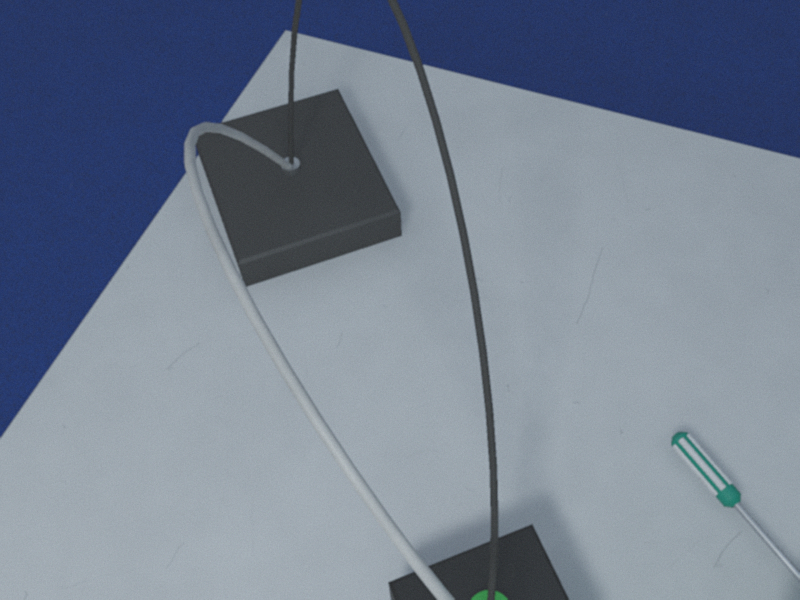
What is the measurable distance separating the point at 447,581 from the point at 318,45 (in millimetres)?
463

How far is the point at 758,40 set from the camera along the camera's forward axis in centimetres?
167.4

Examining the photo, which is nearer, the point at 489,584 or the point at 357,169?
the point at 489,584

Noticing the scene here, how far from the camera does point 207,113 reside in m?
1.609

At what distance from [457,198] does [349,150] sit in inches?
10.06

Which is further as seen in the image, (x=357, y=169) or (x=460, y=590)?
(x=357, y=169)

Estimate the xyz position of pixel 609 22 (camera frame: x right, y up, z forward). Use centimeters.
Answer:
(41.8, 55.4, 171.6)

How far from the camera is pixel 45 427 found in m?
0.528

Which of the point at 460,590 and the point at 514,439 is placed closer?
the point at 460,590

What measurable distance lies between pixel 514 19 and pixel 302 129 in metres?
1.232

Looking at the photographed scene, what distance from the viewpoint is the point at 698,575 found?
467 millimetres

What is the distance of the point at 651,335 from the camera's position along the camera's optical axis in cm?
55.1

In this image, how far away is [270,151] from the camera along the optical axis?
56.0 centimetres

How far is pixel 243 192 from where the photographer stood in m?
0.588

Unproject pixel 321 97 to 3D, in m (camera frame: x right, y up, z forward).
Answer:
(-0.058, 0.150, 0.636)

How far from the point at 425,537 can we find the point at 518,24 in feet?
4.698

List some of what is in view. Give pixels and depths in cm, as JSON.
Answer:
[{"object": "screwdriver", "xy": [723, 489], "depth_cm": 48.1}]

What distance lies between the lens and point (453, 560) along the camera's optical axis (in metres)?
0.427
